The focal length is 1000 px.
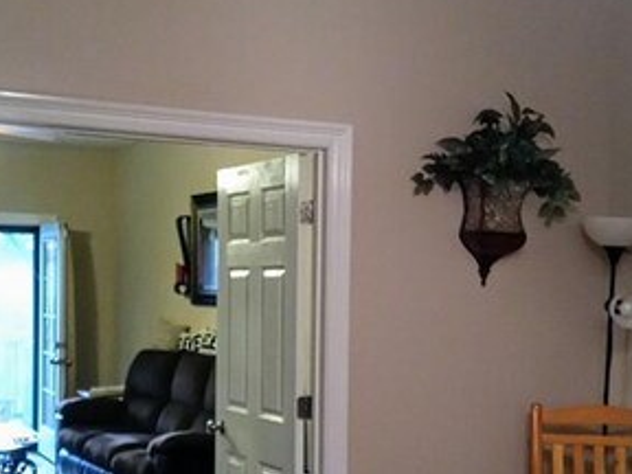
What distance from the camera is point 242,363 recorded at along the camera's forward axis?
13.0 ft

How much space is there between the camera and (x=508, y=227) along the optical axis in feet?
12.3

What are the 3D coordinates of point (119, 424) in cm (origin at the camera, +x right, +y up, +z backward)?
(-143, -137, -712)

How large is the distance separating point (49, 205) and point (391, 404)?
540cm

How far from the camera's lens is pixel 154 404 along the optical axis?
6778mm

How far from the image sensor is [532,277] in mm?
3883

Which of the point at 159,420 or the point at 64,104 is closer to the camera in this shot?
the point at 64,104

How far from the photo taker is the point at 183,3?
128 inches

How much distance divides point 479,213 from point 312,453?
42.0 inches

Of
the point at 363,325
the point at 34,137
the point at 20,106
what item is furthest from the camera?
the point at 34,137

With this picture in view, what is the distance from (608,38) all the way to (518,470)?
175 centimetres

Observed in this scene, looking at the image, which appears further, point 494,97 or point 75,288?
point 75,288

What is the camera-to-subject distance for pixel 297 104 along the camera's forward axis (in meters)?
3.42

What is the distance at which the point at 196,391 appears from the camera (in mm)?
6355

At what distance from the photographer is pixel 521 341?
385 cm

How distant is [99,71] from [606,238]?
77.2 inches

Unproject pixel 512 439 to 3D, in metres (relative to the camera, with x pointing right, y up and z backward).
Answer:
(0.75, -0.78, -3.81)

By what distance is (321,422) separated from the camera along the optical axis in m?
3.42

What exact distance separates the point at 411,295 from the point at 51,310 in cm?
538

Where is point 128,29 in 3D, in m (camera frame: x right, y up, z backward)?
(-0.59, 0.64, -3.14)

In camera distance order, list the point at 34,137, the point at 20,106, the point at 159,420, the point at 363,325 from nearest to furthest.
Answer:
1. the point at 20,106
2. the point at 363,325
3. the point at 159,420
4. the point at 34,137

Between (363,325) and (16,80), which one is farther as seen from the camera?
(363,325)

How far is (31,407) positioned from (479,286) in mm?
5788
